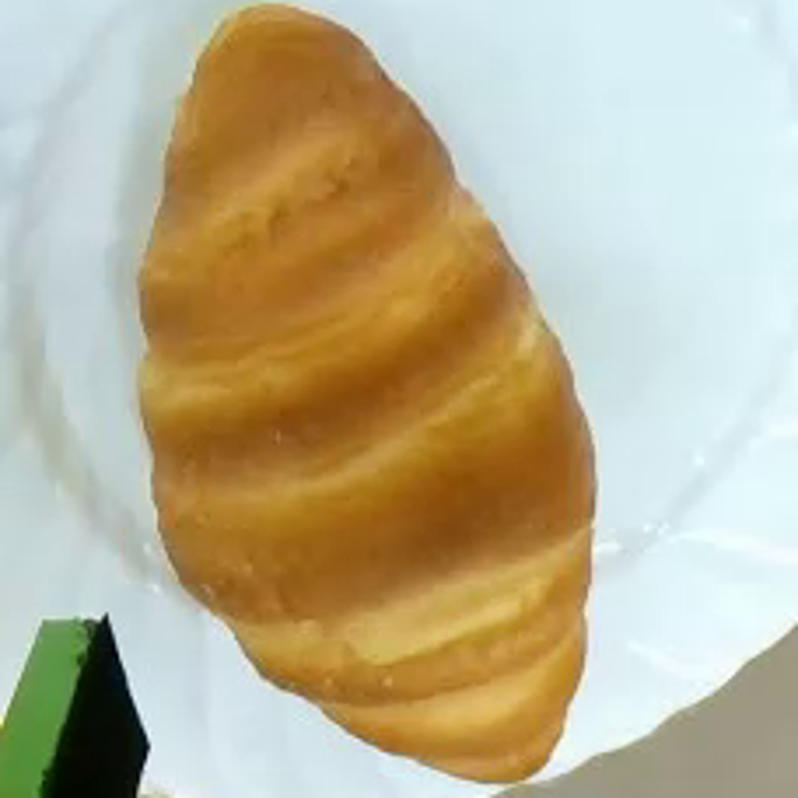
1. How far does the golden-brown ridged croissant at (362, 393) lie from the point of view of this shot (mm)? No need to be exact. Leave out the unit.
178
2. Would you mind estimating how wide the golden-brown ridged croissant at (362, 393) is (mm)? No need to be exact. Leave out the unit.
66
